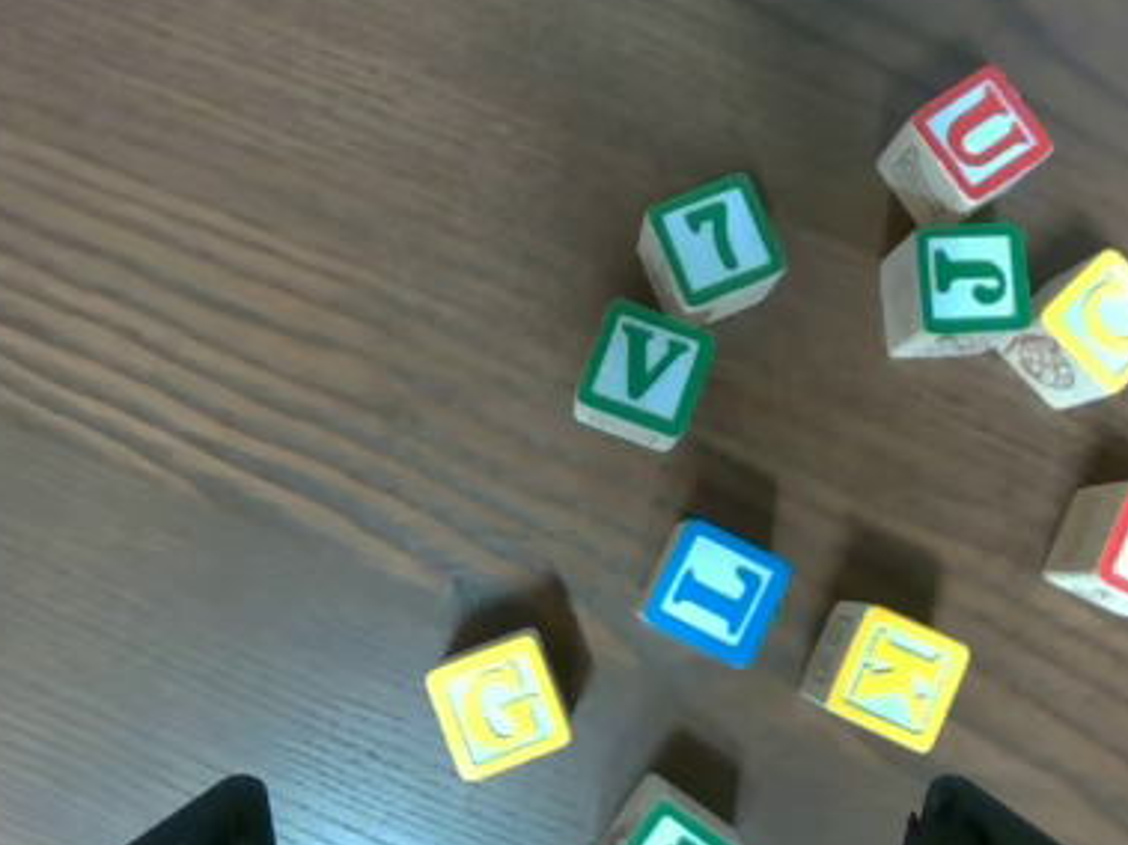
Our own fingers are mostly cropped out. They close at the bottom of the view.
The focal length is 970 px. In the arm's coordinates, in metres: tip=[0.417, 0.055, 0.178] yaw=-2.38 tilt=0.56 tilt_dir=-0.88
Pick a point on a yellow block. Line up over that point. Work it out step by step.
Yellow block: pixel (495, 688)
Going straight down, the gripper lands at: (551, 685)
Offset right in the picture ~ -0.013 m
Offset up in the picture ~ -0.001 m
Picture right, in the arm's axes = (cos(yaw), sin(yaw)) = (cos(-2.38), sin(-2.38)) = (-0.724, -0.690)
Picture up, in the arm's axes = (-sin(yaw), cos(yaw)) = (0.690, -0.724)
Move = offset right * picture right + offset up * picture up = -0.013 * (-0.724, -0.690) + (-0.001) * (0.690, -0.724) = (0.009, 0.010) m
Target = tip + move = (0.417, 0.055) + (0.009, 0.010) = (0.426, 0.065) m
Distance to move = sqrt(0.009**2 + 0.010**2) = 0.013 m
Lined up to begin with (within 0.02 m)? 0.013 < 0.02, so yes
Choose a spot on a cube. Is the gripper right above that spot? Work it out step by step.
Cube: pixel (885, 670)
Going straight down, the gripper lands at: (551, 685)
Offset right in the picture ~ 0.087 m
Offset up in the picture ~ 0.004 m
Picture right, in the arm's axes = (cos(yaw), sin(yaw)) = (cos(-2.38), sin(-2.38)) = (-0.724, -0.690)
Picture up, in the arm's axes = (-sin(yaw), cos(yaw)) = (0.690, -0.724)
Move = offset right * picture right + offset up * picture up = 0.087 * (-0.724, -0.690) + 0.004 * (0.690, -0.724) = (-0.060, -0.063) m
Target = tip + move = (0.417, 0.055) + (-0.060, -0.063) = (0.357, -0.008) m
Distance to move = sqrt((-0.060)**2 + (-0.063)**2) = 0.087 m
Lined up (within 0.02 m)? 0.087 >= 0.02, so no
